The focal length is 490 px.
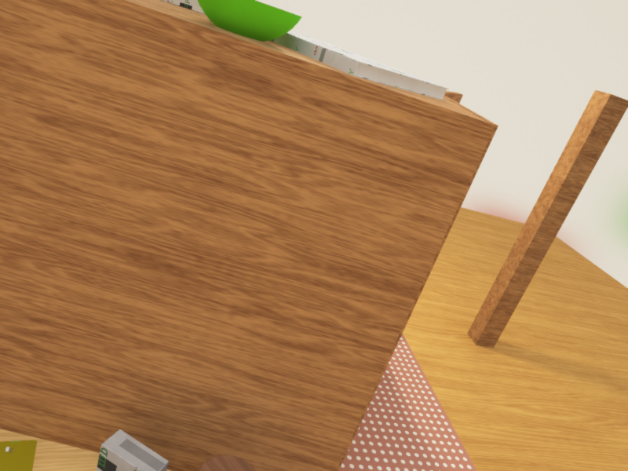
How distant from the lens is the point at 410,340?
2.75 m

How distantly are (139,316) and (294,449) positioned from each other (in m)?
0.26

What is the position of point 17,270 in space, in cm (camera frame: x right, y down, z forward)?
(-31.8, 3.8, 52.9)

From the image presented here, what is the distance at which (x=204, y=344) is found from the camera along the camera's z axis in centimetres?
56.1

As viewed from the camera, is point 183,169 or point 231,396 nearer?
point 183,169

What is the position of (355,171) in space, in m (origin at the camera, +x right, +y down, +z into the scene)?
(0.040, -0.062, 0.479)

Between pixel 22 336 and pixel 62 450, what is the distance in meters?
0.17

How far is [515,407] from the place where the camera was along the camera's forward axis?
2.48 metres

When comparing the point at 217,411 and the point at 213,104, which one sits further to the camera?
the point at 217,411

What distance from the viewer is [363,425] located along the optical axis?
83.0 cm

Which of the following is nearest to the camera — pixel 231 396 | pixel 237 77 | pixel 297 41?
pixel 237 77

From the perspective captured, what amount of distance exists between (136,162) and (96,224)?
8.2 cm

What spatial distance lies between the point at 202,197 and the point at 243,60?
0.14 meters

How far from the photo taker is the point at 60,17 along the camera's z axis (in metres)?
0.43

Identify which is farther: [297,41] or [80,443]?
[80,443]

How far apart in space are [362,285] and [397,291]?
0.04 metres

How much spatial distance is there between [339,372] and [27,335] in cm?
35.9

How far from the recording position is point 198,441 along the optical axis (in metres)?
0.62

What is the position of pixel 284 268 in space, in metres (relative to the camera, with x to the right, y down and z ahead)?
(-0.031, 0.034, 0.521)

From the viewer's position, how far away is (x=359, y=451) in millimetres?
772

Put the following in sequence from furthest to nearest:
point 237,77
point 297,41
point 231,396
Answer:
point 231,396
point 297,41
point 237,77

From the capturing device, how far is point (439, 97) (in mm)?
557

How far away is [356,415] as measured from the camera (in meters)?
0.60
